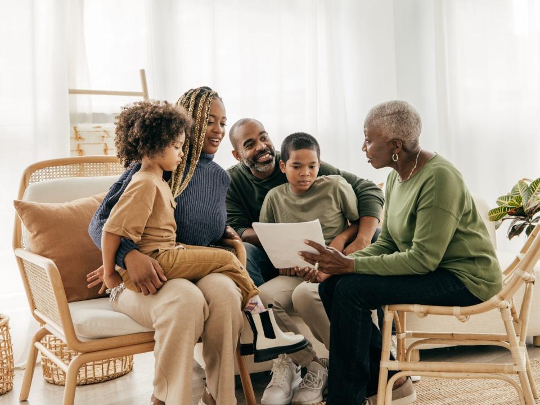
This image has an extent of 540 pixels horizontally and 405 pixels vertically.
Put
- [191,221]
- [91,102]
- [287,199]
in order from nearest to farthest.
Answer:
[191,221] → [287,199] → [91,102]

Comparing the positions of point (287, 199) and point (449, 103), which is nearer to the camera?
point (287, 199)

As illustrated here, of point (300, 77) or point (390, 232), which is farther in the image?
point (300, 77)

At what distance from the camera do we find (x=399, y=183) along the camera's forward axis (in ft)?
5.35

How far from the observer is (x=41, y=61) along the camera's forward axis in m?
2.51

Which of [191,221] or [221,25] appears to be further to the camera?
[221,25]

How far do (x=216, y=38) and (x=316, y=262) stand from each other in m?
1.89

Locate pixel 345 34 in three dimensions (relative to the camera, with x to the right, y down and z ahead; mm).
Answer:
(507, -1128, 3719)

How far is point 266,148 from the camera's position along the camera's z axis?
2.26 meters

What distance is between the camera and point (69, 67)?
265 centimetres

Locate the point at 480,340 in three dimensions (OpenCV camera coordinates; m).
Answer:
(0.61, 0.40, 1.62)

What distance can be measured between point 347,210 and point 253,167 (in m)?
0.44

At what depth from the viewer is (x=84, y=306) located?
5.54 ft

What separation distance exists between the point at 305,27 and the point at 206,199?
6.56ft

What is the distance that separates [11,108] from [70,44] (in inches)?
16.9

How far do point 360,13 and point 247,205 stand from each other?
6.71 ft

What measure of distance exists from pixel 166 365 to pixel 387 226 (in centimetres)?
77

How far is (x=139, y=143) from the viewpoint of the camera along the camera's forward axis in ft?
5.30

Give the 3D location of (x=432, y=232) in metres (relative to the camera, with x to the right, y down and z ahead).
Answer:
(0.42, 0.08, 1.44)

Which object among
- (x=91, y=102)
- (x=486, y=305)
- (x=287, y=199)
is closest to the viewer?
(x=486, y=305)

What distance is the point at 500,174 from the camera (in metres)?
3.37

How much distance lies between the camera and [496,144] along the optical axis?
3375 mm

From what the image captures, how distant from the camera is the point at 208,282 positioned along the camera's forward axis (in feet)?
5.24
